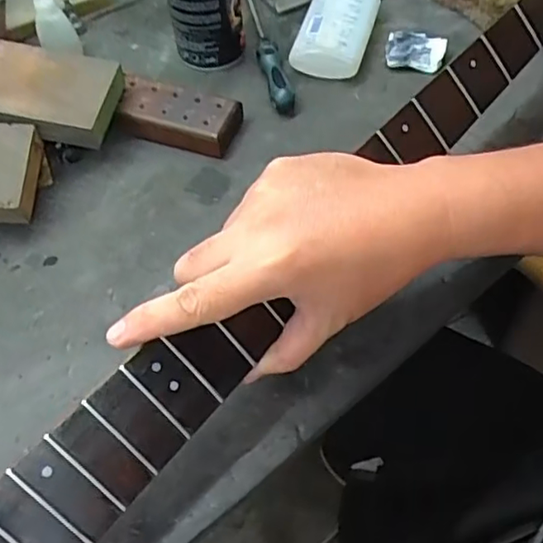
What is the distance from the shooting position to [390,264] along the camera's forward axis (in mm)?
314

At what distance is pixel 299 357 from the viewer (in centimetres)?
33.8

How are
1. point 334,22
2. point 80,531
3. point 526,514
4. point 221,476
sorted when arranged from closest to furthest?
point 80,531 → point 221,476 → point 526,514 → point 334,22

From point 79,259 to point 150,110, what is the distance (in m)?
0.139

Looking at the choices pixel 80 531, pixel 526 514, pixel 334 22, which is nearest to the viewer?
pixel 80 531

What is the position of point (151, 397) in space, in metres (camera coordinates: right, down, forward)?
(-0.063, 0.066, 0.314)

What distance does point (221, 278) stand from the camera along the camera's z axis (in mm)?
305

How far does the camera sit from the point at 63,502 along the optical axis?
29.5 centimetres

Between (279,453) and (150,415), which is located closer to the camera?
(150,415)

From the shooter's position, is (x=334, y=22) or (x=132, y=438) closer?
(x=132, y=438)

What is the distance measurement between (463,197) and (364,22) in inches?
11.35

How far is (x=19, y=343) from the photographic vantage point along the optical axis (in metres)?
0.398

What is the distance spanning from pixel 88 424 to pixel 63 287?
0.148 metres

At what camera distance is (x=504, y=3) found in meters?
0.536

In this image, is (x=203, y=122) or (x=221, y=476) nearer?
(x=221, y=476)

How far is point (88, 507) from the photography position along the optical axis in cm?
29.9

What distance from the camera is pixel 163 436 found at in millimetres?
316

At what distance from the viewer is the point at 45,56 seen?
0.476 meters

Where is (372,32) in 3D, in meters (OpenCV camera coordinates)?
(0.094, -0.223, 0.548)

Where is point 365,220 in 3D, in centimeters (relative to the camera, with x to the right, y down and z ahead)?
(5.0, -2.7, 31.0)

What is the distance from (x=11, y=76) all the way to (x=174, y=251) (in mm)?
196

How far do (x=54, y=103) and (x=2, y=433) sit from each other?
243mm

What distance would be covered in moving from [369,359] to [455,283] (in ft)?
0.286
